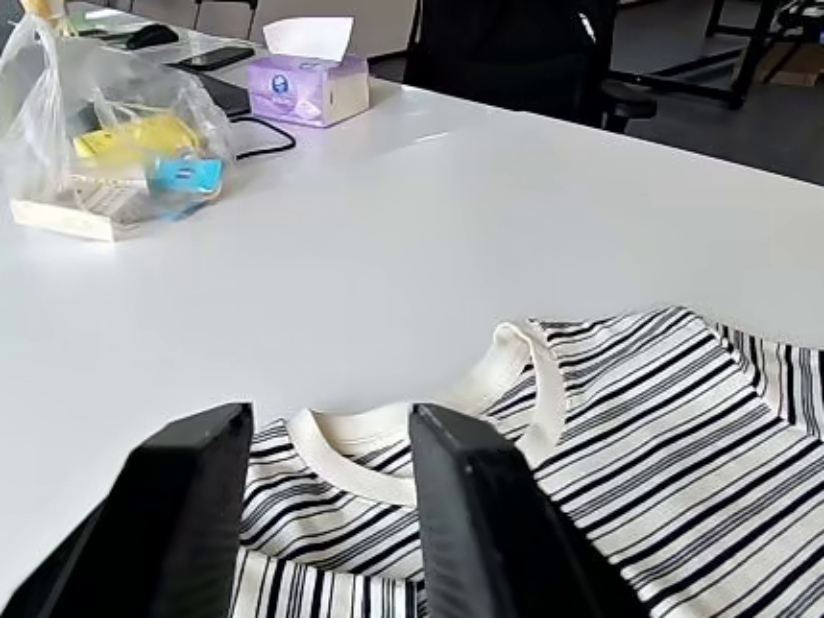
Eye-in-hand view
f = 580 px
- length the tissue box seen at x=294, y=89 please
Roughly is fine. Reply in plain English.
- The physical length of the tissue box seen at x=294, y=89 comes to roughly 0.14 meters.
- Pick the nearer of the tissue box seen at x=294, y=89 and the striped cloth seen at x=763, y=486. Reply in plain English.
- Between the tissue box seen at x=294, y=89 and the striped cloth seen at x=763, y=486, the one that comes first in depth is the striped cloth.
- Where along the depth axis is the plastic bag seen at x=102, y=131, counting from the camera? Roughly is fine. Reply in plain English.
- The plastic bag seen at x=102, y=131 sits 0.47 meters from the camera.
